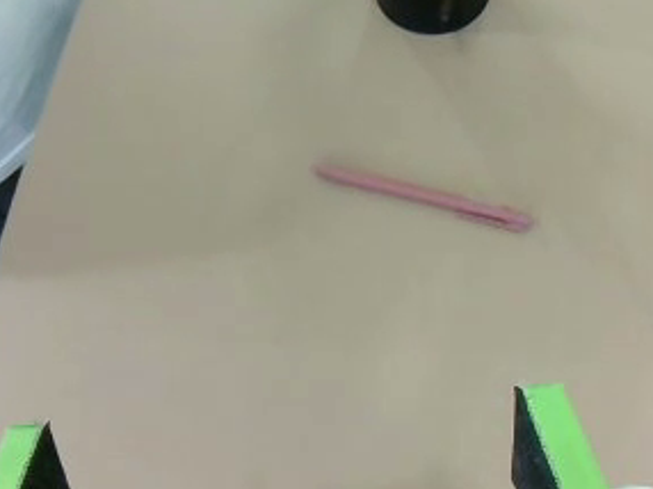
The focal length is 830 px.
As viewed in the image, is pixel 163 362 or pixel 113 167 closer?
pixel 163 362

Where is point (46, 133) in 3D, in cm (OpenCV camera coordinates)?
(-20.7, -8.1, 58.7)

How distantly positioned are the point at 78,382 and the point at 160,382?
59mm

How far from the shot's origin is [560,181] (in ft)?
1.685

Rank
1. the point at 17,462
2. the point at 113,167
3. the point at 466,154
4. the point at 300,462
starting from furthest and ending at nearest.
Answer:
1. the point at 113,167
2. the point at 466,154
3. the point at 300,462
4. the point at 17,462

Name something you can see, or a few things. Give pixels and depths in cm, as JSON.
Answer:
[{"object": "pen", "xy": [425, 199], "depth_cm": 52.2}]

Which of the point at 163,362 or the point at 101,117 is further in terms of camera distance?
the point at 101,117

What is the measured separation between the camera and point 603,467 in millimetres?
459

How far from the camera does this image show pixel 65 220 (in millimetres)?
563

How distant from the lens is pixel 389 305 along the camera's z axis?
509 mm

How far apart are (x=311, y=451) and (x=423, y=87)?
0.247 m

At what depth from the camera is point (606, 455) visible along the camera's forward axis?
1.512 ft

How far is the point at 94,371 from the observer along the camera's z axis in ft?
1.731

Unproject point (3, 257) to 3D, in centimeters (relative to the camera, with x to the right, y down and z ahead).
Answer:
(-23.0, 1.1, 56.2)

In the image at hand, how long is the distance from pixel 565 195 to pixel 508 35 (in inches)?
4.77

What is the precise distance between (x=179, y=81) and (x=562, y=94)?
0.268 meters

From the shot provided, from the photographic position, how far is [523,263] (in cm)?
50.3

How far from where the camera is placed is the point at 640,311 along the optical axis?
1.579ft
